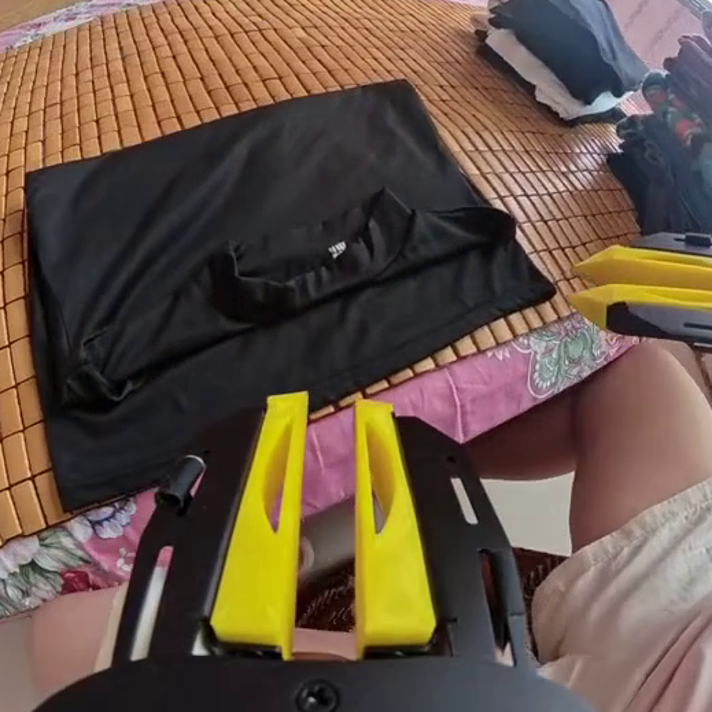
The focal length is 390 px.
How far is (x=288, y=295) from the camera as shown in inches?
14.03

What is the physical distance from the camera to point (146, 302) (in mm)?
332

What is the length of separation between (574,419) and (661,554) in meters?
0.273

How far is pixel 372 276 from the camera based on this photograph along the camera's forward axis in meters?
0.393

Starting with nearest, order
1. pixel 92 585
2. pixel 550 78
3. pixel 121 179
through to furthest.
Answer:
pixel 92 585 < pixel 121 179 < pixel 550 78

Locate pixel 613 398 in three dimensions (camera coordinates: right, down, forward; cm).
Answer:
(37.1, 5.2, 48.2)

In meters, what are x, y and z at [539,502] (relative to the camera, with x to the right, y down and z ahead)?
(0.569, 0.434, 1.049)

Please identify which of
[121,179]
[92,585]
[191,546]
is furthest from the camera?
[121,179]

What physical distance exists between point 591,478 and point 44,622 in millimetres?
654

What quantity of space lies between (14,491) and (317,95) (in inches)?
23.65

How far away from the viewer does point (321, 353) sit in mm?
359

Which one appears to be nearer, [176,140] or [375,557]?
[375,557]

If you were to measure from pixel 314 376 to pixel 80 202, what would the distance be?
330 millimetres

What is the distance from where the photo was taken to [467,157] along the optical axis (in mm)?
529

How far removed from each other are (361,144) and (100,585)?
576 millimetres

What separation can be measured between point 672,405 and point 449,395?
1.063 ft

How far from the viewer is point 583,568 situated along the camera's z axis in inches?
12.86

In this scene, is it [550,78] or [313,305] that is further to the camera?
[550,78]

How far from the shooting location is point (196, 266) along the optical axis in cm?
35.9

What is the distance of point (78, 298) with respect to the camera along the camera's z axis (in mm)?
308

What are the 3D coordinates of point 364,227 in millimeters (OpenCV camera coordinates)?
(10, -142, 413)

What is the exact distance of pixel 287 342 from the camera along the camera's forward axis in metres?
0.356

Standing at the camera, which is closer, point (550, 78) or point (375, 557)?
point (375, 557)
